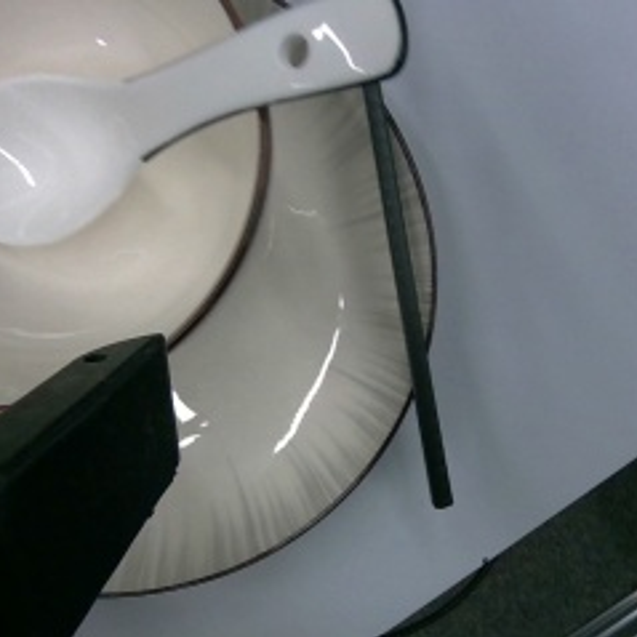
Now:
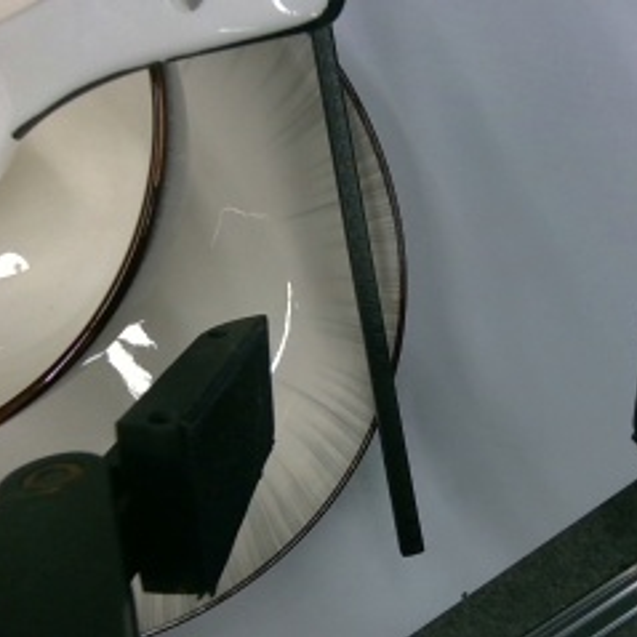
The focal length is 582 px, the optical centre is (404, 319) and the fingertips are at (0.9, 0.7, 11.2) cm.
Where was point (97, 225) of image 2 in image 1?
[184, 233]
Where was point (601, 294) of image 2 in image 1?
[602, 292]
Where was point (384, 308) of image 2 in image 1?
[419, 298]
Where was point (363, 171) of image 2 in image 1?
[402, 187]
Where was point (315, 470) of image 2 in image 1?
[361, 438]
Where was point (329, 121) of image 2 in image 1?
[375, 146]
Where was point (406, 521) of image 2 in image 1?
[437, 476]
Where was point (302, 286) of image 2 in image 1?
[350, 284]
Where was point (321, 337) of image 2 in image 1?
[365, 327]
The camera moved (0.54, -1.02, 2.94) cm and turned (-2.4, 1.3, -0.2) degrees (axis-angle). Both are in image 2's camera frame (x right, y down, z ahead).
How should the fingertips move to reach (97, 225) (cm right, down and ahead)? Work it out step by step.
Match in image 1: (184, 233)
Lens distortion: small
Corrected for the turn = (184, 233) rotated by (2.4, -1.3, 0.2) degrees = (167, 206)
Parallax in x = 167 - 97 = 70 px
Pixels from centre = 167 - 404 = -237 px
Depth = (focal length * move right - pixels from centre * move ahead) / parallax = (582 * 0.54 - (-237) * 2.94) / 70 = (314.28 - (-696.78)) / 70 = 1011.06 / 70 = 14.4 cm
Right of the camera = (x - centre x) * depth / focal length = (97 - 404) * 14.4 / 582 = -7.6 cm
Down from the camera = (y - centre y) * depth / focal length = (225 - 319) * 14.4 / 582 = -2.3 cm
Offset = (right, down, depth) - fingertips = (-7.6, -2.3, 14.4) - (0.9, 0.7, 11.2) = (-8.5, -3.0, 3.2) cm
Between the fingers? no
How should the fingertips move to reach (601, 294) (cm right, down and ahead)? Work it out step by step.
Match in image 1: (602, 292)
Lens distortion: small
Corrected for the turn = (602, 292) rotated by (2.4, -1.3, 0.2) degrees = (588, 268)
Parallax in y = 268 - 294 = -26 px
Pixels from centre = 268 - 319 = -51 px
Depth = (focal length * move down - pixels from centre * move ahead) / parallax = (582 * (-1.02) - (-51) * 2.94) / (-26) = (-593.64 - (-149.94)) / (-26) = -443.7 / (-26) = 17.1 cm
Right of the camera = (x - centre x) * depth / focal length = (601 - 404) * 17.1 / 582 = 5.8 cm
Down from the camera = (y - centre y) * depth / focal length = (294 - 319) * 17.1 / 582 = -0.7 cm
Offset = (right, down, depth) - fingertips = (5.8, -0.7, 17.1) - (0.9, 0.7, 11.2) = (4.9, -1.4, 5.9) cm
Between the fingers? no
